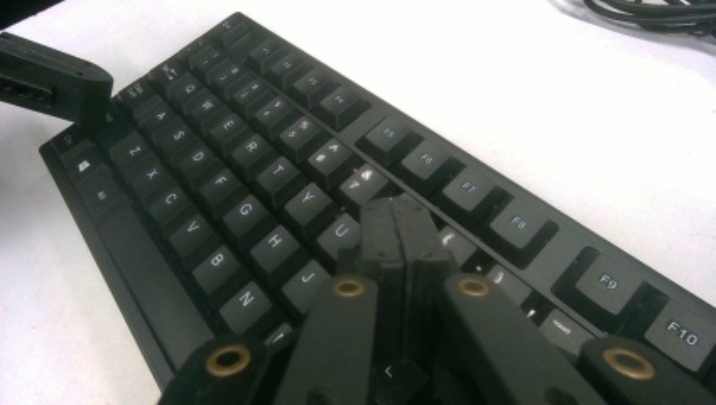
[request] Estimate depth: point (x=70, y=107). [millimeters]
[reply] Approximately 161 millimeters.
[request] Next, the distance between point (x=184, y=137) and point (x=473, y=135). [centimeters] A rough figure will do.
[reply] Approximately 13 centimeters.
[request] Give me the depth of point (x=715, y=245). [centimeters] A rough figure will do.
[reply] Approximately 12 centimeters.
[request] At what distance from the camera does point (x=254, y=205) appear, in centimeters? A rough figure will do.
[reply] Approximately 14 centimeters.
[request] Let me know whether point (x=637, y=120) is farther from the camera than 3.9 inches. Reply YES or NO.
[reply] YES.
